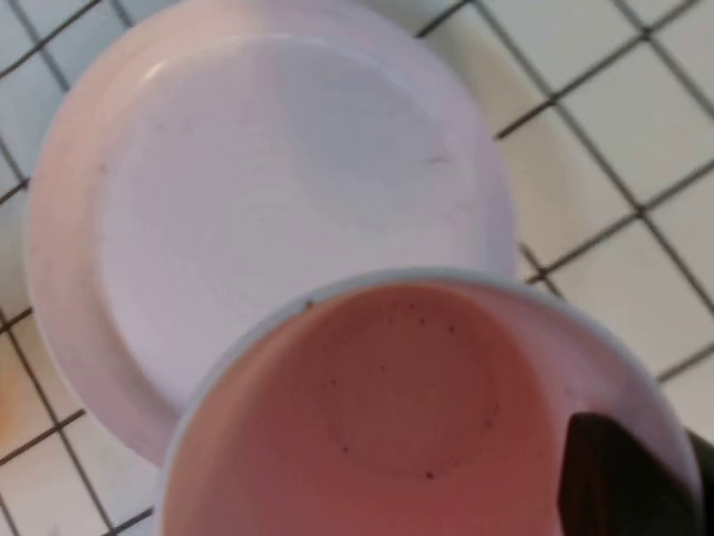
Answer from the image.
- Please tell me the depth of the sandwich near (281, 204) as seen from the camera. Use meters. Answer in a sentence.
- I'd need a view that shows the sandwich, and this one doesn't.
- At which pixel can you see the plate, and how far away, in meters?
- (278, 190), 0.270m
